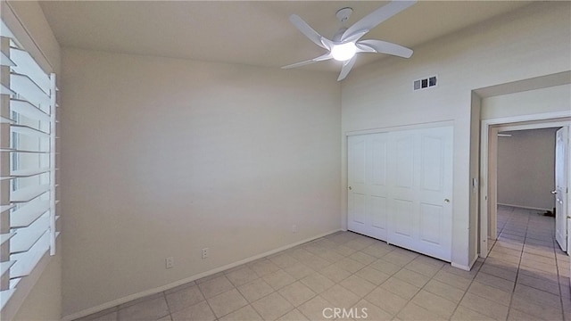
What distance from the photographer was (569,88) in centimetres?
258

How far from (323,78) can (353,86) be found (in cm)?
59

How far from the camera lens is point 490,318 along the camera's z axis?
2.15 m

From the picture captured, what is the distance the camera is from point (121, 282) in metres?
2.49

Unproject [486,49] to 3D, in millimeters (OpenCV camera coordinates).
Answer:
(2381, -1314, 2738)

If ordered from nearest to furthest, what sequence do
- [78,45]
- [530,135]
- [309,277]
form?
[78,45]
[309,277]
[530,135]

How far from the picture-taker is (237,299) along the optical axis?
2514 mm

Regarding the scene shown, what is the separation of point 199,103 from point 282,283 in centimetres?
244

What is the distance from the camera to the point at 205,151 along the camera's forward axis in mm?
2977

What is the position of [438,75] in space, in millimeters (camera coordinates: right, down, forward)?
(2098, -1169, 3174)

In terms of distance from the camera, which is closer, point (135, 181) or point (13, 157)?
point (13, 157)

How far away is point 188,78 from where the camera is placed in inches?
112

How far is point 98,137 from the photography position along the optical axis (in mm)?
2389

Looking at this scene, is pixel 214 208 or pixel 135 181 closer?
pixel 135 181

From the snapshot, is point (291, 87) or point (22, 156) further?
point (291, 87)

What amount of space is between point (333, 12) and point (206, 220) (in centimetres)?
274

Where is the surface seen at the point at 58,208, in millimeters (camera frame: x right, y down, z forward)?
(-2112, 444, 2152)

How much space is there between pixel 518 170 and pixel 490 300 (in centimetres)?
605

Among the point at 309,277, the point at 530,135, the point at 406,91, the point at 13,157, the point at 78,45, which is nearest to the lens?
the point at 13,157

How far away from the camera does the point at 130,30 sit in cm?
214

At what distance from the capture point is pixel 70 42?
2.19 metres

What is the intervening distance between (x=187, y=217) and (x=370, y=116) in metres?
3.27

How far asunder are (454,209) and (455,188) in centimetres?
29
